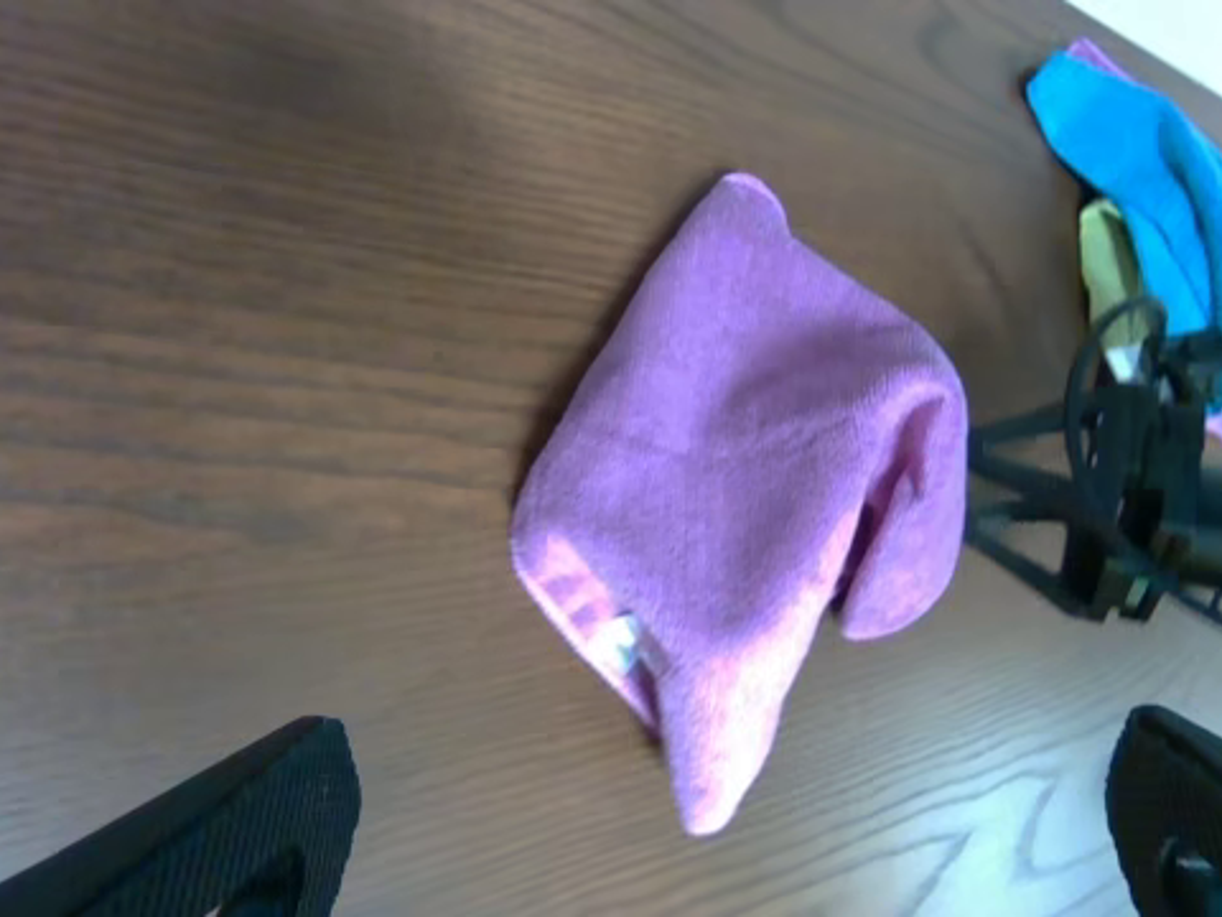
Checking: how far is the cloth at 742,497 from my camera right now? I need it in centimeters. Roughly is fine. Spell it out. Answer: twenty-eight centimetres
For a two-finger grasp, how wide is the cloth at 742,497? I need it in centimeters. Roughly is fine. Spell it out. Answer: seventeen centimetres
